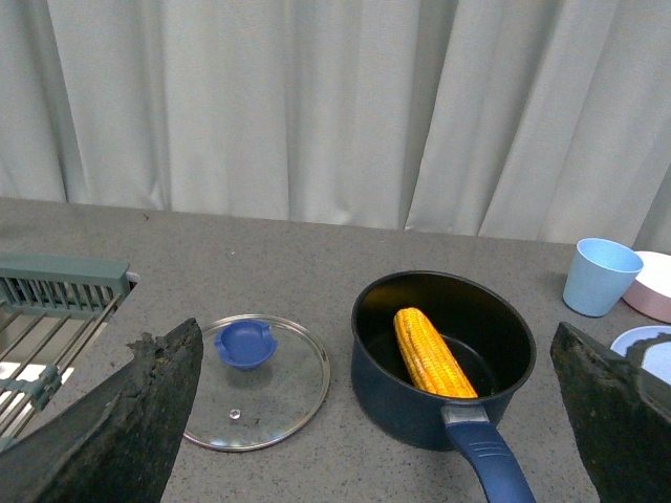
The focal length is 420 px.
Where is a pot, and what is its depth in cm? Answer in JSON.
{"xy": [419, 398], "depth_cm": 33.4}
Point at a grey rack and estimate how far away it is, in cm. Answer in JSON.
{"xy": [52, 304], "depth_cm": 60.9}
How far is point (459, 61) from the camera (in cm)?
54.7
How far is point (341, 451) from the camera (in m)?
0.37
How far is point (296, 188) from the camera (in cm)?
69.6
